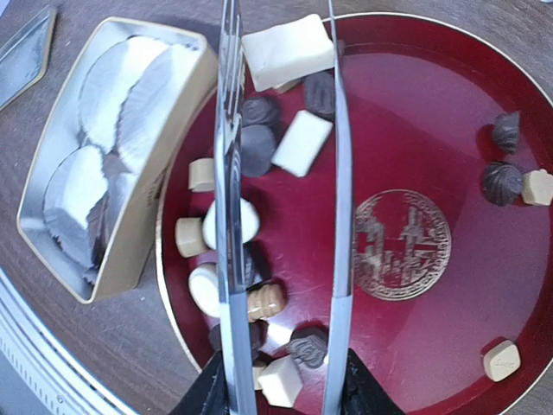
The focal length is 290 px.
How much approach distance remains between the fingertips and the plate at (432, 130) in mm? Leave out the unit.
113
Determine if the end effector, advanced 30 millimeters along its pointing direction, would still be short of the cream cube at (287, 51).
yes
